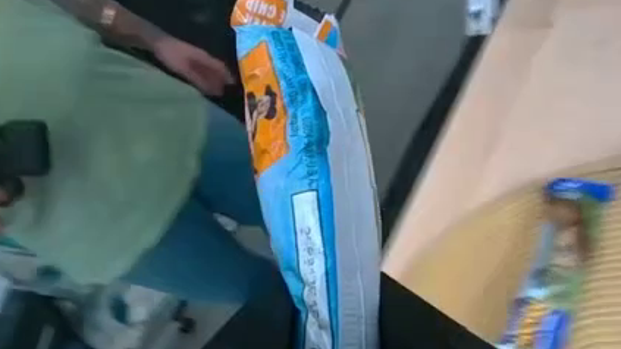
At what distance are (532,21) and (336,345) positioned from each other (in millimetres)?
430

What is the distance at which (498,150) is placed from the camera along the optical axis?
15.14 inches

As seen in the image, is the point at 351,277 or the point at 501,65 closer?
the point at 351,277

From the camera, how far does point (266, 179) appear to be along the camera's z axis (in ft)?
0.285

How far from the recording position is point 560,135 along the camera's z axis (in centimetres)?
35.8

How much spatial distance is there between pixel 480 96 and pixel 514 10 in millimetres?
92

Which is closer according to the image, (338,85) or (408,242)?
(338,85)

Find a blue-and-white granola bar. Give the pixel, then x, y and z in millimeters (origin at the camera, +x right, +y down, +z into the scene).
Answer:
[301, 163], at (-2, -2, 83)

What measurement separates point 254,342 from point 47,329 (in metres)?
1.830

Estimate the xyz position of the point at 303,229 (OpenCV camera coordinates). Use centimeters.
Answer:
(-0.1, 1.0, 8.1)

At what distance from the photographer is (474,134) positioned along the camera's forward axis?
40.8cm

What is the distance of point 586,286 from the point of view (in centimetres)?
29.1

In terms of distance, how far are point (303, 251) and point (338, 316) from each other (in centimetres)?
1.2

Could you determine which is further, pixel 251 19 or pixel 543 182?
pixel 543 182

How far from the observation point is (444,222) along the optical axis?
381 millimetres

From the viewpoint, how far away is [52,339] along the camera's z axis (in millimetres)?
1573

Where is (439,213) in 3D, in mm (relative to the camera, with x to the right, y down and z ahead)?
(103, 32, 388)

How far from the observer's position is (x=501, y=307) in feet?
1.018
